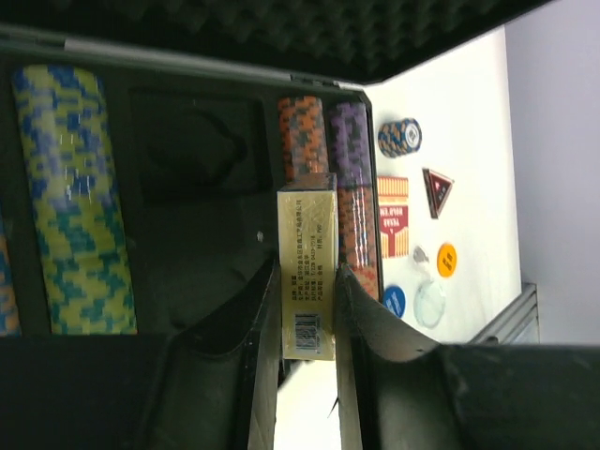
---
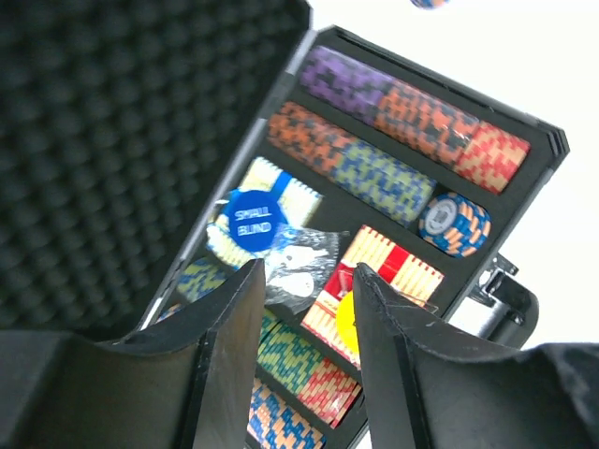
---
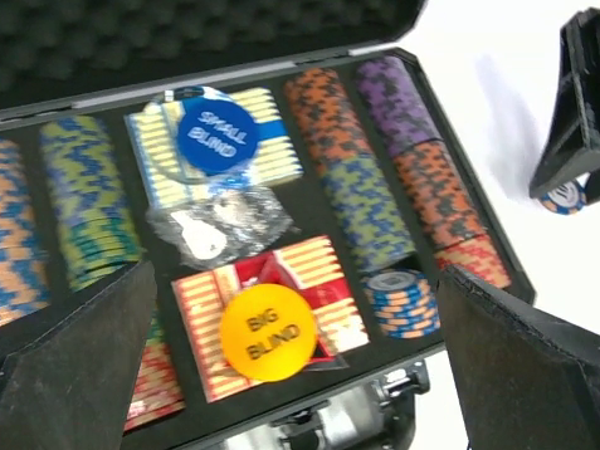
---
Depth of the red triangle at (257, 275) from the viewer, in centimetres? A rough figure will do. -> 27 cm
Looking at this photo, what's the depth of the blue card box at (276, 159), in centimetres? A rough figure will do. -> 30 cm
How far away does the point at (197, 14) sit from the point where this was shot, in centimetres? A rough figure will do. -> 29 cm
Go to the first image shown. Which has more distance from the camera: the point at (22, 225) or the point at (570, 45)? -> the point at (570, 45)
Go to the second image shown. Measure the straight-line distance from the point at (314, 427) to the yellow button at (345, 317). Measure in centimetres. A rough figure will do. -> 10 cm
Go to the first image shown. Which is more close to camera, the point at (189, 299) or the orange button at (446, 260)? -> the point at (189, 299)
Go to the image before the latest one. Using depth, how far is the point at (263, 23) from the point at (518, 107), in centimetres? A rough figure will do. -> 21 cm
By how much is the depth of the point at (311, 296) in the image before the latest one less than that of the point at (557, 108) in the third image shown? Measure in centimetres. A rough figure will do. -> 6 cm
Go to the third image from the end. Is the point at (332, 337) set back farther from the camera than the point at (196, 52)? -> no
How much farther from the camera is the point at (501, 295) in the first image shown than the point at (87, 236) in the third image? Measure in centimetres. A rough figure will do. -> 41 cm
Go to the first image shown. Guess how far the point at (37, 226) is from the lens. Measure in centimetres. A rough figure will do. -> 17 cm
